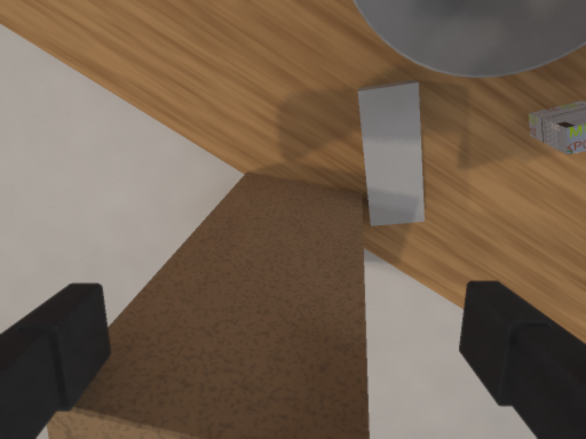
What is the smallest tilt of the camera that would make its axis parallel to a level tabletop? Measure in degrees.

66°

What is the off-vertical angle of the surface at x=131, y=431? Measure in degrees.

88°

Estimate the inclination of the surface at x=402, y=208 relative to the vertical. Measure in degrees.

90°

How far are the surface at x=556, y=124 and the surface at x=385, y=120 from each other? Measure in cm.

9.2cm

